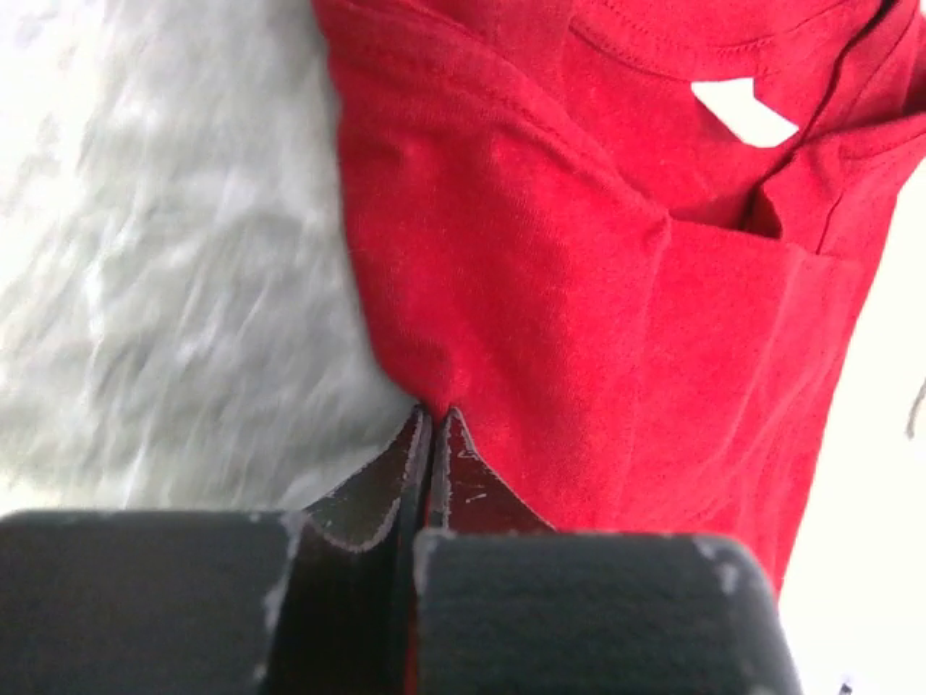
What lateral offset separates the red t-shirt at pixel 628,285 from the gripper's fingertips? (Unit: inches) Answer in a sentence.
Answer:
That's 2.1 inches to the right.
